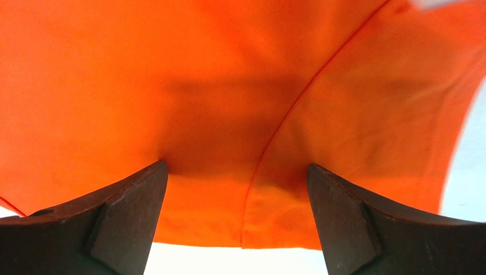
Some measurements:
I want to know the distance between the gripper fingertips and the orange t-shirt at pixel (242, 90).
=> 4.9 cm
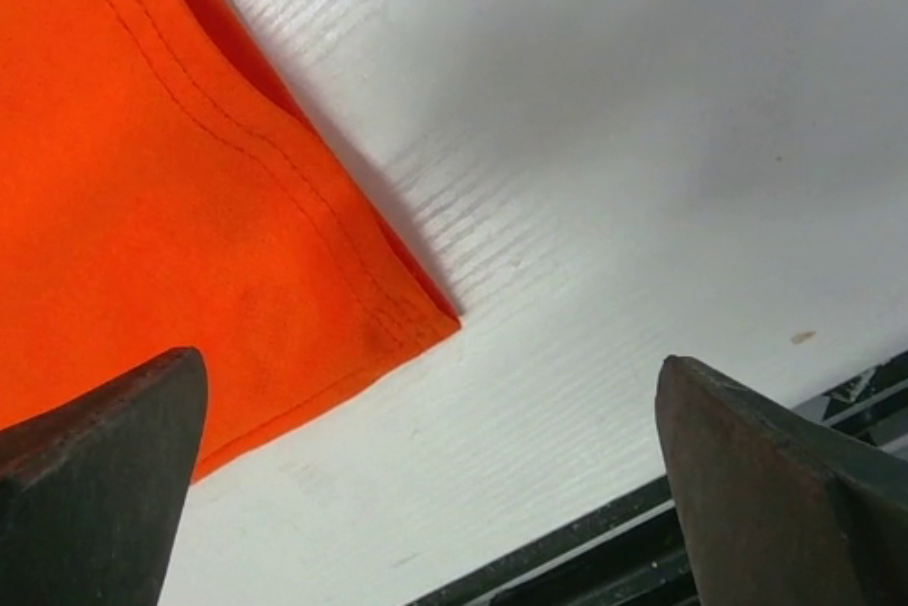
I want to know the distance between the gripper fingertips and the orange t-shirt at pixel (20, 192).
=> 11.6 cm
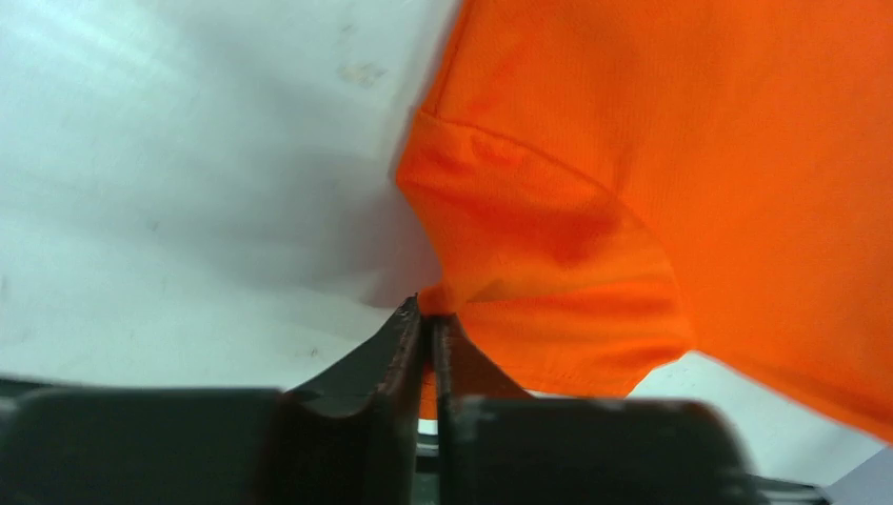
I want to know the distance between the gripper fingertips and the orange t-shirt at pixel (646, 173).
=> 10.2 cm
